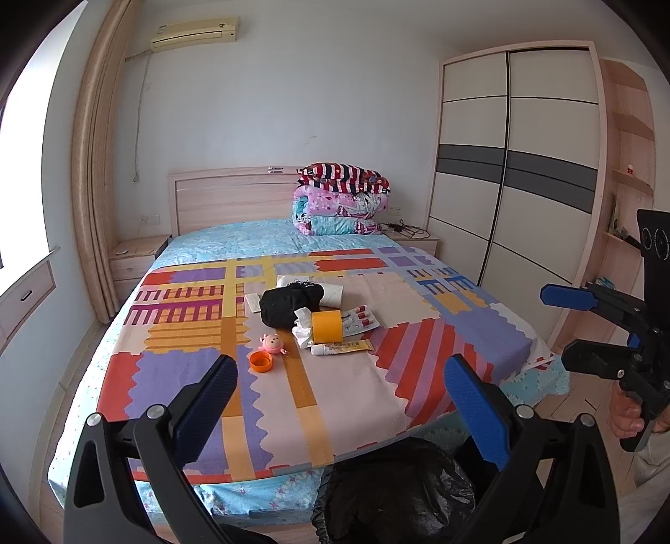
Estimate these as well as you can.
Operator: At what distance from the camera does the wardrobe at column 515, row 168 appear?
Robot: 147.6 centimetres
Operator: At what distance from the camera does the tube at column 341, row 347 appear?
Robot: 36.2 centimetres
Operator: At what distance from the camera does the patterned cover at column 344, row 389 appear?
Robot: 30.2 centimetres
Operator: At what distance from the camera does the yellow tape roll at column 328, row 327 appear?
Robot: 34.7 centimetres
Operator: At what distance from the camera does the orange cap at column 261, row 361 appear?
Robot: 32.4 centimetres
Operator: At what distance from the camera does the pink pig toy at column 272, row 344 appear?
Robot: 33.0 centimetres
